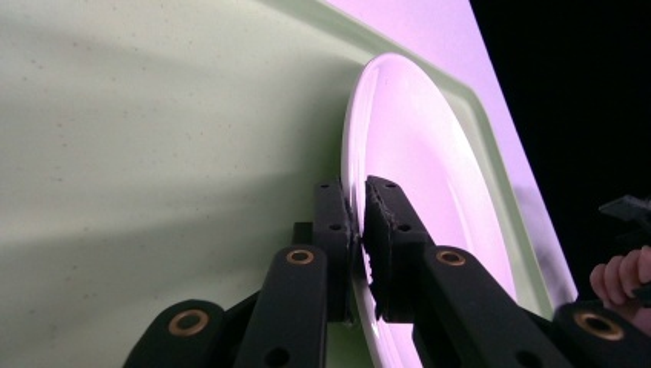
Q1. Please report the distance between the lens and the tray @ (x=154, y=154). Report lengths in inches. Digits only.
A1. 4.0

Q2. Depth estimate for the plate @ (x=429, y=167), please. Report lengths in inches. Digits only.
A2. 8.9

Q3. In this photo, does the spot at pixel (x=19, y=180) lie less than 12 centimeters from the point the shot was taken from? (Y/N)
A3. Y.

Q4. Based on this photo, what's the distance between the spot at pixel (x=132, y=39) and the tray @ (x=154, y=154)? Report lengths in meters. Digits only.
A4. 0.039

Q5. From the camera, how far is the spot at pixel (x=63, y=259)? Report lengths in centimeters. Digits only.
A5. 7.9

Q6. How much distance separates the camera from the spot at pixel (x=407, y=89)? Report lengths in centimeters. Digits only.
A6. 21.0

